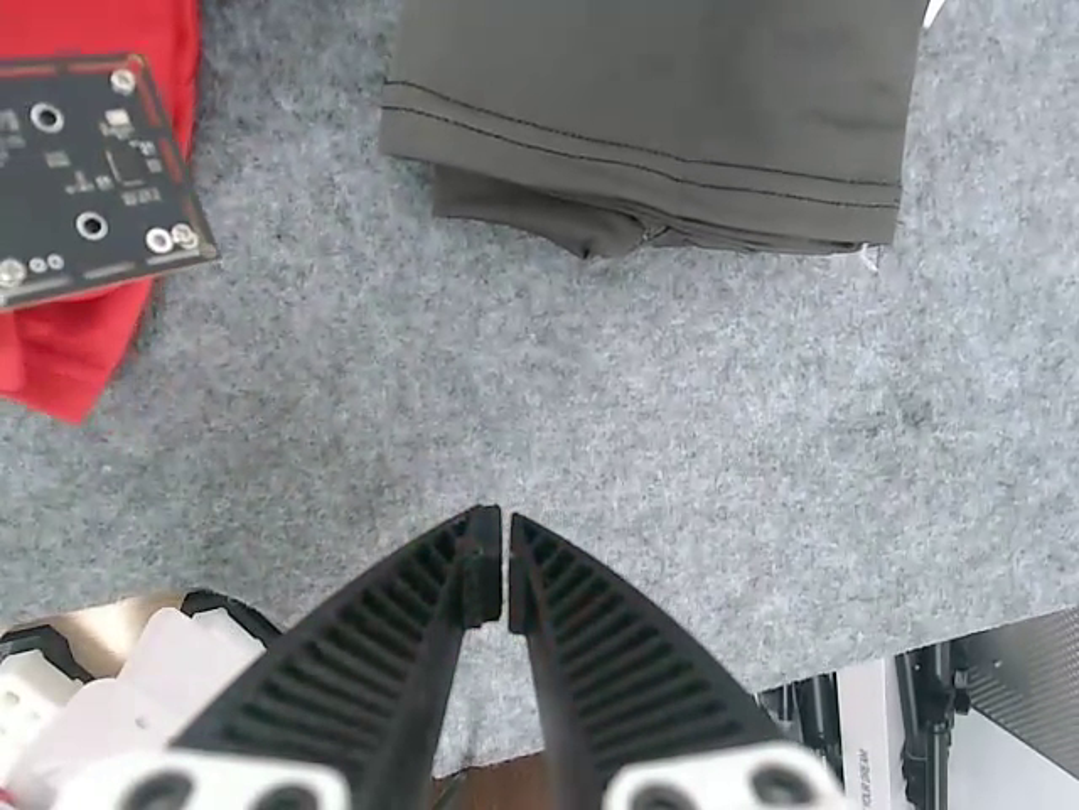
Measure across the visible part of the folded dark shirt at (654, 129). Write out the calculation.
Real size ≈ 15.4 cm
Edges: (380, 129), (906, 129)
Apparent size = 906 - 380 = 526 px
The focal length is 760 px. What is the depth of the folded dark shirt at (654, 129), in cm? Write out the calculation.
Depth = focal length · real size / apparent size = 760 · 15.4 / 526 = 22.3 cm
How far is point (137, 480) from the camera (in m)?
0.24
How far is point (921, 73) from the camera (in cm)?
26.6
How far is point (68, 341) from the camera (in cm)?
21.7
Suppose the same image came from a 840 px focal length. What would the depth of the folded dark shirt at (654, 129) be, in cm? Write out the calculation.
Depth = focal length · real size / apparent size = 840 · 15.4 / 526 = 24.6 cm
